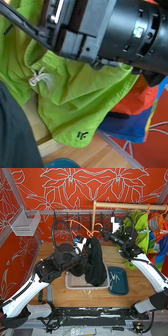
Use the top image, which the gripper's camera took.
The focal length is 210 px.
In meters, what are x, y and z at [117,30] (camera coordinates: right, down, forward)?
(0.025, -0.041, 0.200)

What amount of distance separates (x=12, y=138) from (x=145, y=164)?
741 mm

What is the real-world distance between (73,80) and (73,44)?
338 millimetres

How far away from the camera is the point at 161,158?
0.799 meters

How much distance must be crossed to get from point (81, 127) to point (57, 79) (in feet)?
0.456

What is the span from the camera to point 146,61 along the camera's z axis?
22.4 cm

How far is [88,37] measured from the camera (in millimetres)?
189

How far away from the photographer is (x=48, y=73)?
54.7 cm

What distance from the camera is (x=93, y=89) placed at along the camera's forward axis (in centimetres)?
49.1

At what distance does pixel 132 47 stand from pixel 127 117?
1.292ft

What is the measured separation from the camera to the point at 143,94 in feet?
1.819

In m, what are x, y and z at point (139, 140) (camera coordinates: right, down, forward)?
(0.151, 0.158, 0.689)

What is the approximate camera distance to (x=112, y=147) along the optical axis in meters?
0.780

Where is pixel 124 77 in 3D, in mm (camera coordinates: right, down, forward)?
(77, -10, 496)

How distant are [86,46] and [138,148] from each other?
71.0 centimetres

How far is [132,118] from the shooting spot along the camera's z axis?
1.920ft

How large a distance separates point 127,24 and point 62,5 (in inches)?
2.21

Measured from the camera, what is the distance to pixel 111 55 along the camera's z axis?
212 mm
